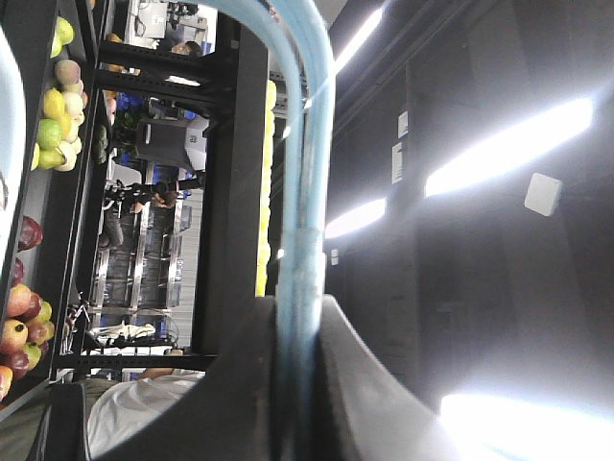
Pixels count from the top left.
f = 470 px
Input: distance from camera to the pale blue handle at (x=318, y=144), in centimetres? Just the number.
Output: 10.4
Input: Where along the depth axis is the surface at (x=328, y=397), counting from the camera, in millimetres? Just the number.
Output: 85
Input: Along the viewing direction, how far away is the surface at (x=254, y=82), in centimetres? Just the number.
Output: 156.4
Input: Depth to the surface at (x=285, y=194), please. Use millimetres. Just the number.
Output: 105
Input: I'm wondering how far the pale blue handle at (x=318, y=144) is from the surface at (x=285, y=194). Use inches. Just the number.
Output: 0.5
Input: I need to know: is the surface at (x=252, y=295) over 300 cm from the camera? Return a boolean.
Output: false
